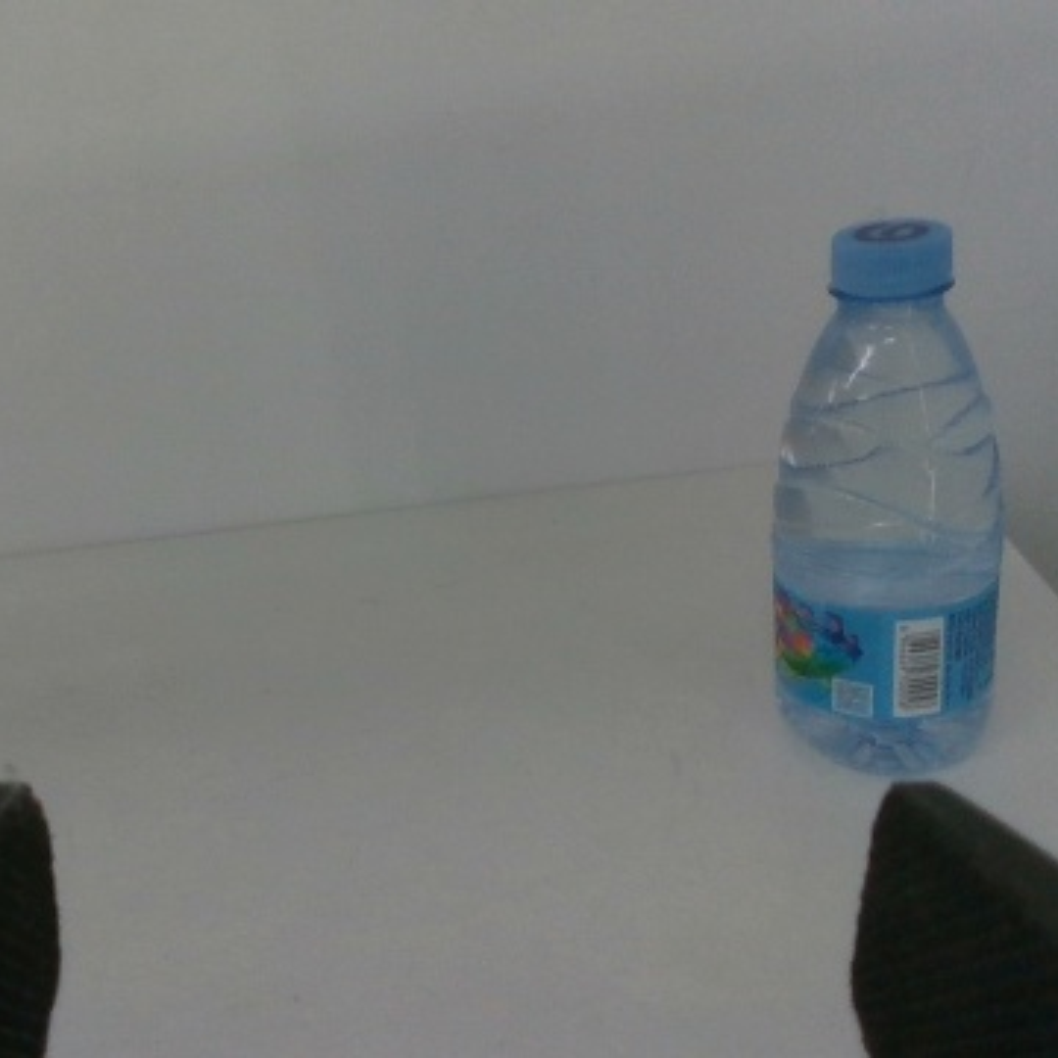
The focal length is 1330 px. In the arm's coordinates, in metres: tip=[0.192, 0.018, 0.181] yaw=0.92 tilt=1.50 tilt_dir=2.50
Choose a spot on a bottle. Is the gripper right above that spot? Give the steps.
Bottle: pixel (889, 489)
Spot straight below the gripper: below the picture
Gap right in the picture: about 0.125 m
Gap up in the picture: about 0.254 m
Picture right, in the arm's axes = (cos(yaw), sin(yaw)) = (cos(0.92), sin(0.92)) = (0.606, 0.796)
Picture up, in the arm's axes = (-sin(yaw), cos(yaw)) = (-0.796, 0.606)
Move = gap right * picture right + gap up * picture up = 0.125 * (0.606, 0.796) + 0.254 * (-0.796, 0.606) = (-0.126, 0.253) m
Target = tip + move = (0.192, 0.018) + (-0.126, 0.253) = (0.066, 0.271) m
Distance to move = sqrt((-0.126)^2 + 0.253^2) = 0.283 m
Lined up (within 0.02 m)? 0.283 >= 0.02, so no
